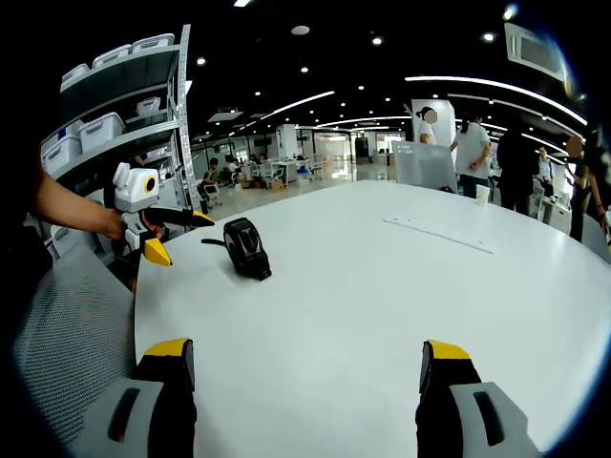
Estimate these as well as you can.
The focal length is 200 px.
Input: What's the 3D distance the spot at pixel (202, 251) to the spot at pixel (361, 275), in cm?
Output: 34.7 cm.
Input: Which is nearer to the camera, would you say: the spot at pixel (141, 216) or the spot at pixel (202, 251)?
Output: The spot at pixel (141, 216).
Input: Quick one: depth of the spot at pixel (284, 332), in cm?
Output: 20.9 cm.
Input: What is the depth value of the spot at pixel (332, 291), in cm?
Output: 26.7 cm.
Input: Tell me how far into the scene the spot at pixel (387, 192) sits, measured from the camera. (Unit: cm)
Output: 77.1 cm.
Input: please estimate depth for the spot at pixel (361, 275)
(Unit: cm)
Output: 29.3 cm.
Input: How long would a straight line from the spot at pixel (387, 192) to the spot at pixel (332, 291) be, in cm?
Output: 64.7 cm.
